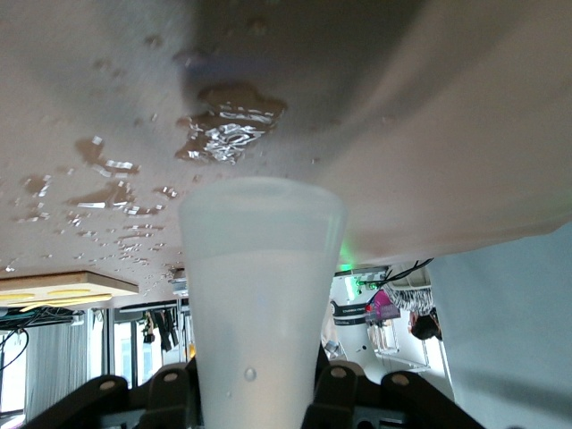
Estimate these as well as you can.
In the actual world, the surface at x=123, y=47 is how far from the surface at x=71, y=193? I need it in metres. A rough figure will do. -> 0.13 metres
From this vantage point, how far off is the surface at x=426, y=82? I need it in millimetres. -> 130 millimetres
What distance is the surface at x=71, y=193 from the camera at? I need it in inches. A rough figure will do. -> 8 inches
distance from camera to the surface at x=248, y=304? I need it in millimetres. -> 119 millimetres
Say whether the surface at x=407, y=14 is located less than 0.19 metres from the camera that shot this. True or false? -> true
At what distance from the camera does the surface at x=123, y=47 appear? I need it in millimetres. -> 95 millimetres
